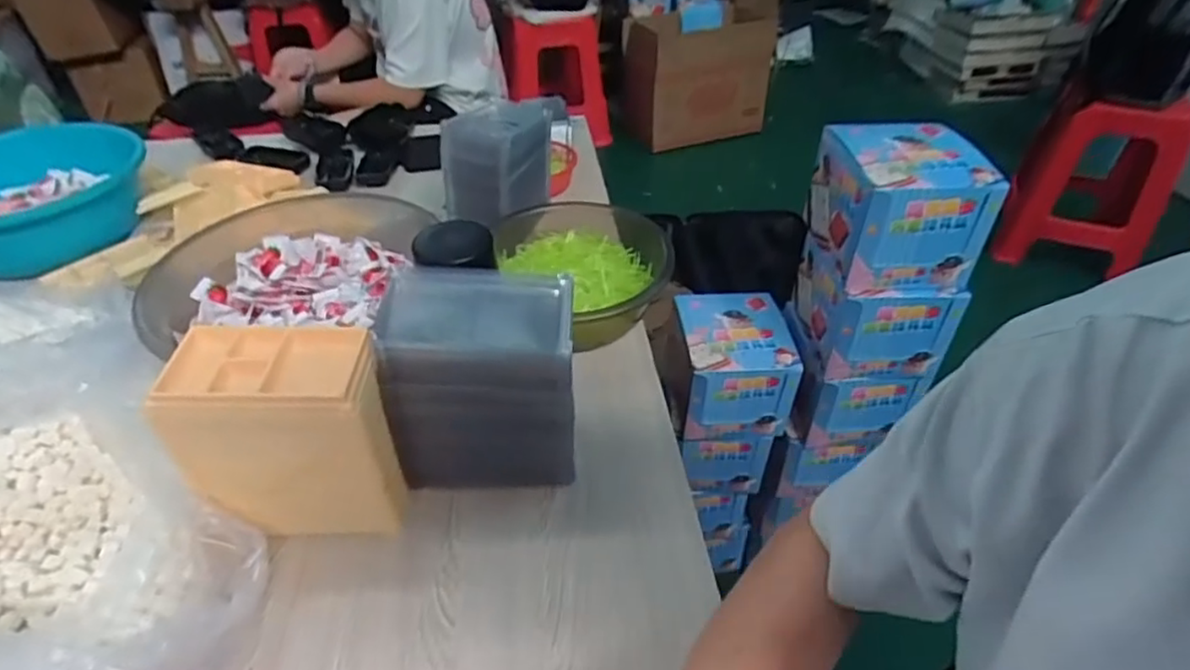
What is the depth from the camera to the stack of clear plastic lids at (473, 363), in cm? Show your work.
Edge pixels: (473, 268), (473, 487)
Real size across the line of sight ≈ 17.8 cm
Size in pixels = 487 - 268 = 219 px
Focal length ≈ 650 px
Depth = focal length · real size / size in pixels = 650 · 17.8 / 219 = 52.8 cm
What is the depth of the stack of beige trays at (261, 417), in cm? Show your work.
Edge pixels: (153, 429), (389, 429)
Real size across the line of sight ≈ 17.8 cm
Size in pixels = 389 - 153 = 236 px
Depth = focal length · real size / size in pixels = 650 · 17.8 / 236 = 49.0 cm
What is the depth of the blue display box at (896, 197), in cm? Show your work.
Edge pixels: (807, 205), (1003, 205)
Real size across the line of sight ≈ 23.1 cm
Size in pixels = 1003 - 807 = 196 px
Depth = focal length · real size / size in pixels = 650 · 23.1 / 196 = 76.6 cm
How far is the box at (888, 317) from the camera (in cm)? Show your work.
Edge pixels: (793, 297), (946, 352)
Real size across the line of sight ≈ 20.9 cm
Size in pixels = √((946 - 793)² + (352 - 297)²) = 163 px
Depth = focal length · real size / size in pixels = 650 · 20.9 / 163 = 83.3 cm
